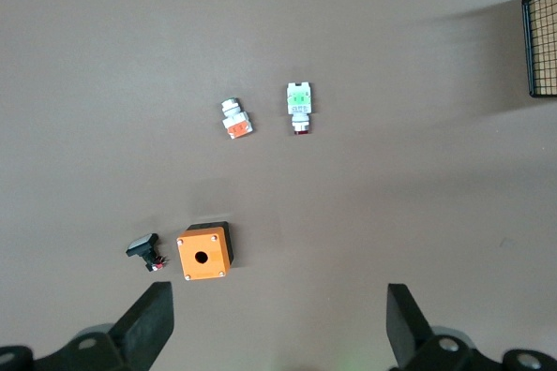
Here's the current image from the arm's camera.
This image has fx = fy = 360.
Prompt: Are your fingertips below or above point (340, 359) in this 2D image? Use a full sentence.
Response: In the 2D image, the fingertips are above point (340, 359).

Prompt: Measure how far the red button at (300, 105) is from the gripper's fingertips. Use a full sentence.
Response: The red button at (300, 105) lies roughly 44.1 cm from the fingertips.

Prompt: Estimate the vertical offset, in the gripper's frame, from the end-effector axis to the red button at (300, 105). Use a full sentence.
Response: The TCP, moving up or down in the gripper's own frame to center on the red button at (300, 105), needs to go 12.3 cm up.

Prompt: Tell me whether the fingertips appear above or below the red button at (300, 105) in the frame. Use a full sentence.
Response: The fingertips appear below the red button at (300, 105) in the frame.

